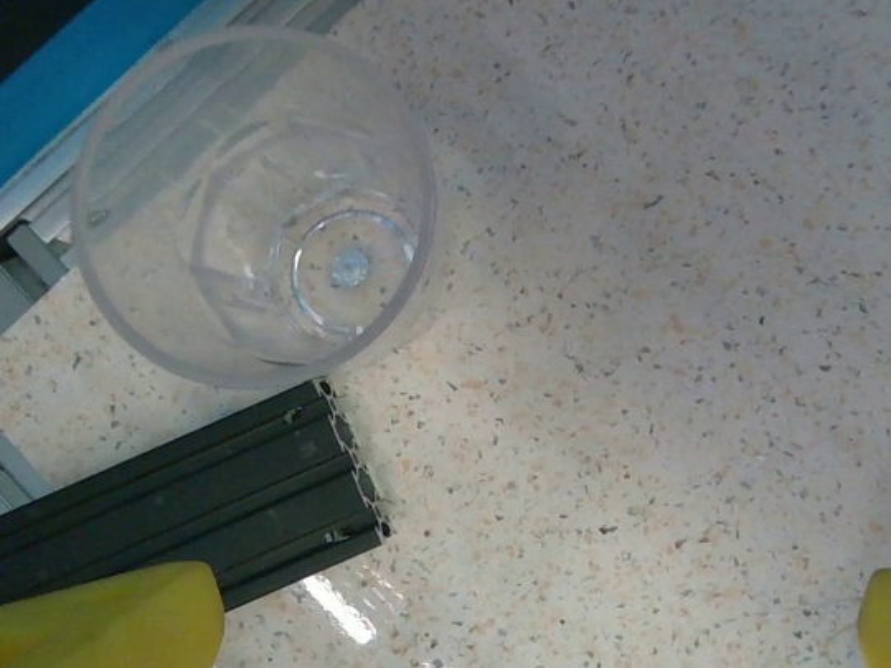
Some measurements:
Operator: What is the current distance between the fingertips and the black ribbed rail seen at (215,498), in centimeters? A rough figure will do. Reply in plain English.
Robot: Measured at the fingertips, my distance to the black ribbed rail seen at (215,498) is 16 cm.
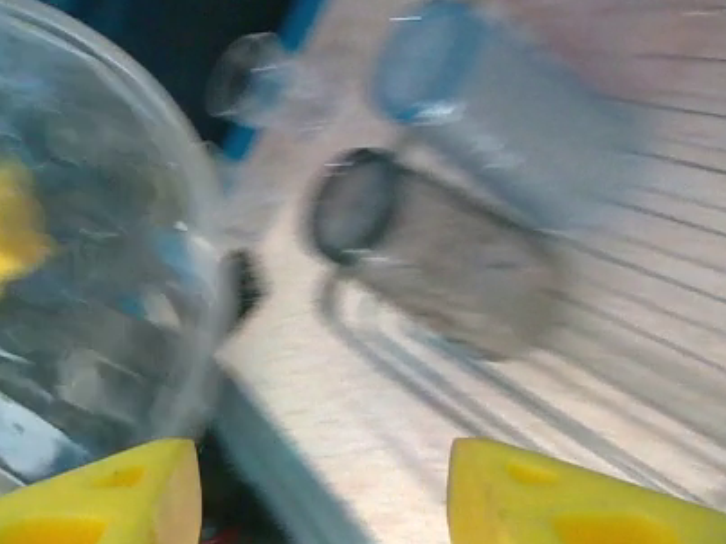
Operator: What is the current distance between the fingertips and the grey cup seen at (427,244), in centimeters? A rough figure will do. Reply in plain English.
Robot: Measured at the fingertips, my distance to the grey cup seen at (427,244) is 28 cm.
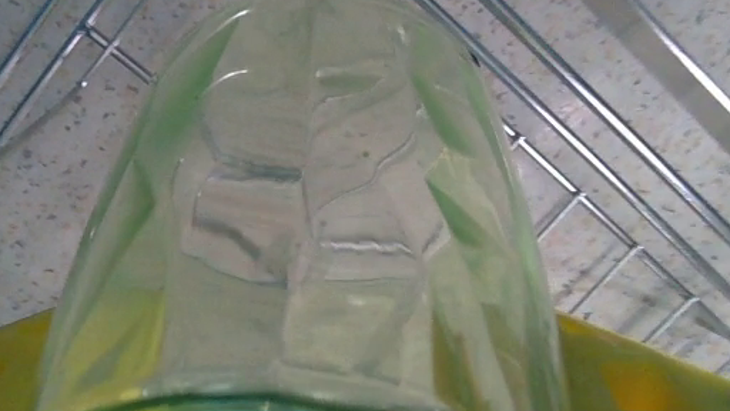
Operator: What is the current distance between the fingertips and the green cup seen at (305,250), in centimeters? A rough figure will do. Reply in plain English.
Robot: Measured at the fingertips, my distance to the green cup seen at (305,250) is 4 cm.
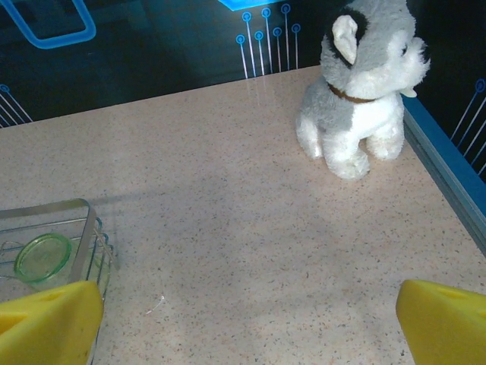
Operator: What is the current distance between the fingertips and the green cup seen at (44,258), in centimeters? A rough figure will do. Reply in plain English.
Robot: Measured at the fingertips, my distance to the green cup seen at (44,258) is 30 cm.
